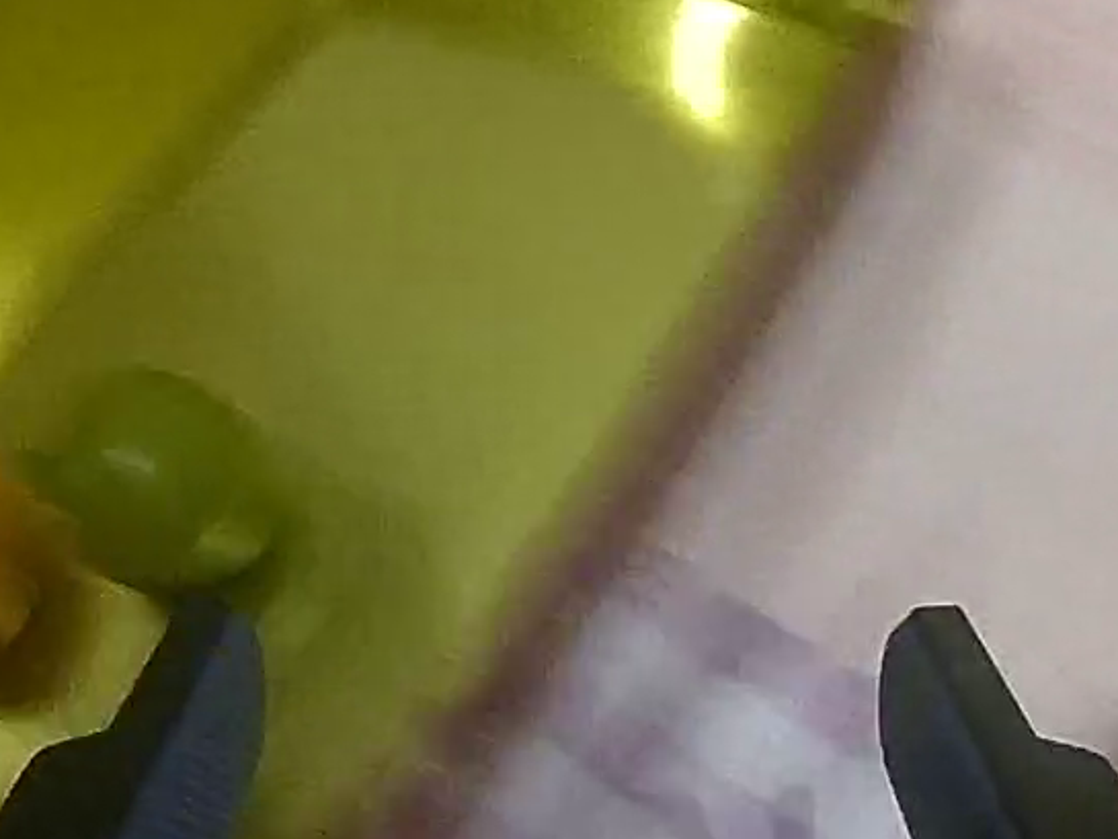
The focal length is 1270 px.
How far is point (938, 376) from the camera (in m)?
0.224
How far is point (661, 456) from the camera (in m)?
0.183
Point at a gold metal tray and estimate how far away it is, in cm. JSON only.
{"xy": [417, 105], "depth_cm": 27.0}
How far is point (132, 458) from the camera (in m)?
0.192
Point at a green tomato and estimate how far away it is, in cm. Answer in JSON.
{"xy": [167, 476], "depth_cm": 19.2}
